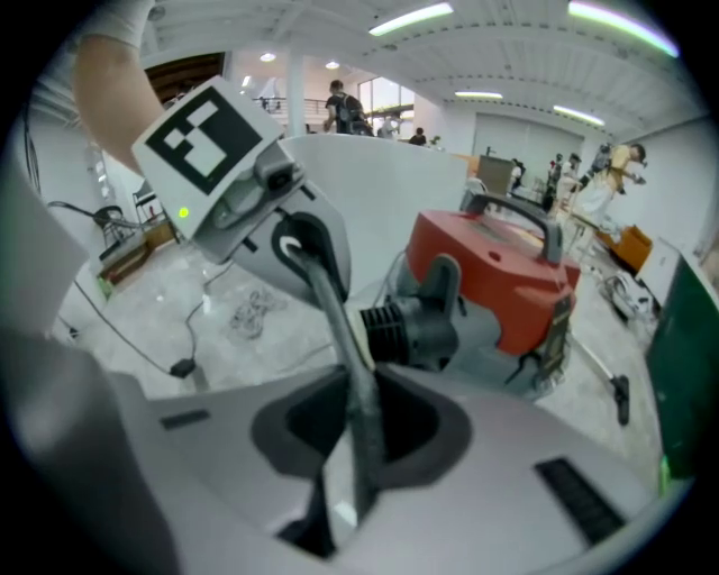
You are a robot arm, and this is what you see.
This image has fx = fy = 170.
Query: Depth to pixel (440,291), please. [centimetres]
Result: approx. 13.0 cm
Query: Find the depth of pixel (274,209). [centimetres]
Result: approx. 12.0 cm
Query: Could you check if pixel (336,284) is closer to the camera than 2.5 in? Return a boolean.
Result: false
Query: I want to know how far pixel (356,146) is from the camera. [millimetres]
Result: approx. 398 mm
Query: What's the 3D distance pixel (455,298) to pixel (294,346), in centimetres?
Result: approx. 55.3 cm
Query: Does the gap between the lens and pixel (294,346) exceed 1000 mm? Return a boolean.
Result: false
